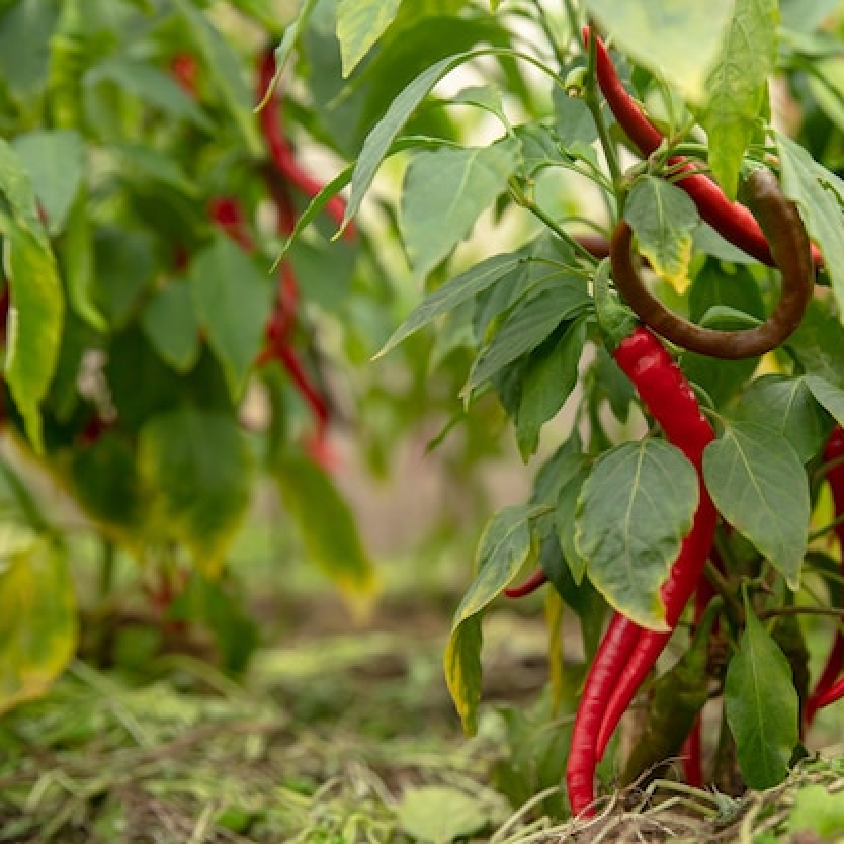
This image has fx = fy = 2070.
the curved brown chili pepper at 782,254 further than 50 in from cam
True or false?
False.
Give me the range from the camera to the red chili pepper at 674,592.
Approx. 30.2 in.
What's the depth to the broad green leaf at 824,229?
Approx. 26.7 in.
Distance of the spot at pixel 628,529 from the lens?
Approx. 28.0 in.
Taking depth into account, what's the distance between the red chili pepper at 674,592 and the curved brown chili pepper at 782,254?
Approx. 5.3 in.
Compute the depth of the spot at pixel 618,292 in camera coordinates.
Approx. 30.0 in.
How far does the spot at pixel 551,332 lie from the point of view of this shot?
Approx. 30.7 in.
